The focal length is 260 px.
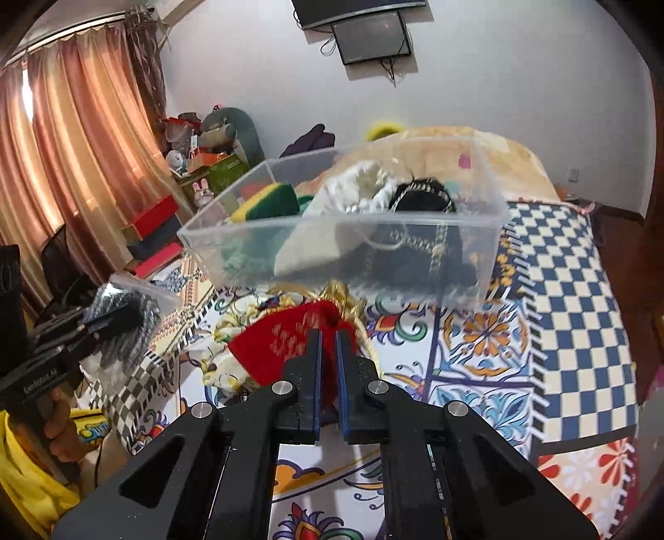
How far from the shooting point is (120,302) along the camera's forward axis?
14.2cm

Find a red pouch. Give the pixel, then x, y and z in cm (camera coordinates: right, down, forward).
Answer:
(282, 341), at (-2.4, 3.9, 14.7)

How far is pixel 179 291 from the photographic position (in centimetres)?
29.0

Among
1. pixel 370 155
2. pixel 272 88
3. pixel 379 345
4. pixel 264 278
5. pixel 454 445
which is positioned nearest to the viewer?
pixel 454 445

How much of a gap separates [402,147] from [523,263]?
0.164 m

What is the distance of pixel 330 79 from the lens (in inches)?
48.46

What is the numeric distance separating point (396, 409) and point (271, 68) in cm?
188.0

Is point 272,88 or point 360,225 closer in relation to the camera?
point 360,225

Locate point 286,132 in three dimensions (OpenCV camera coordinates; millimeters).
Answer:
(-264, -995, 1582)

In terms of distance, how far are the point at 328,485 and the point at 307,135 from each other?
1.131 meters

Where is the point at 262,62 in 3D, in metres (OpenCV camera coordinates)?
(-0.417, -1.423, 1.237)

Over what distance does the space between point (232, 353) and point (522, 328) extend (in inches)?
7.63

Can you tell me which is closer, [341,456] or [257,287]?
[341,456]

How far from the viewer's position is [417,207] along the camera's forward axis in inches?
7.06

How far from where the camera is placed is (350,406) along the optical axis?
0.233 feet

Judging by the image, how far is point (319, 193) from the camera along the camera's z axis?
212mm

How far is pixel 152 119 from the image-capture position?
1.430 metres

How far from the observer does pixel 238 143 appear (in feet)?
5.075
